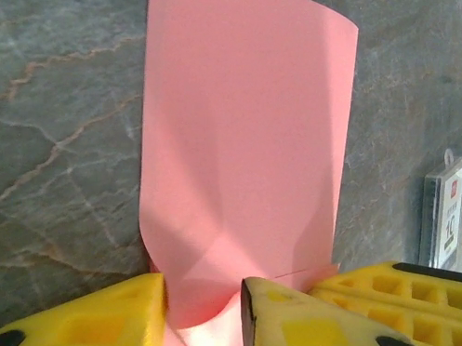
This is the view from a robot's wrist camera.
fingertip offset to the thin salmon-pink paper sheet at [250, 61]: right by 13 millimetres, then up by 51 millimetres, then forward by 44 millimetres
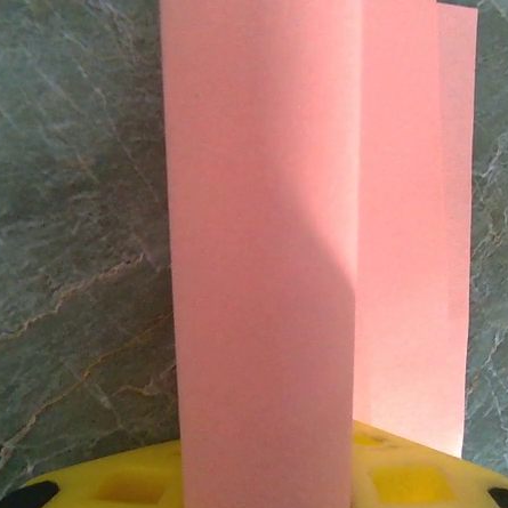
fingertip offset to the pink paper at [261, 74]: left by 1 millimetre, then up by 70 millimetres, then back by 19 millimetres
